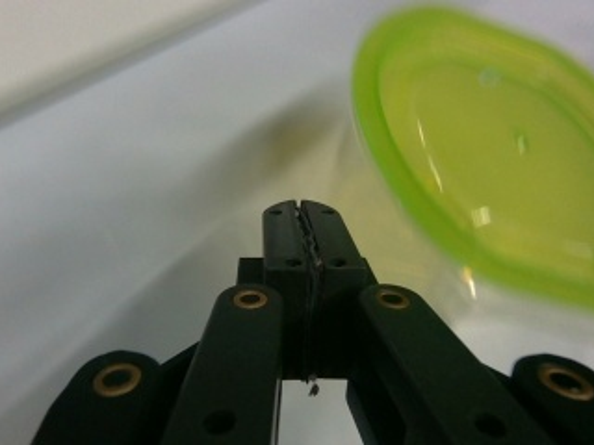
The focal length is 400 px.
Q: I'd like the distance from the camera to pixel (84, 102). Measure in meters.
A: 0.148 m.
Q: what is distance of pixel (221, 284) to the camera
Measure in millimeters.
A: 132 mm.
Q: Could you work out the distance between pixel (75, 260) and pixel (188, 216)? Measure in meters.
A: 0.039 m.
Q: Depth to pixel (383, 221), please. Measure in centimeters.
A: 16.8 cm.
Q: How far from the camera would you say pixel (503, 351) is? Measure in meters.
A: 0.153 m.
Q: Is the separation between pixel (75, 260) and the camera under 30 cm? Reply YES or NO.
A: YES.
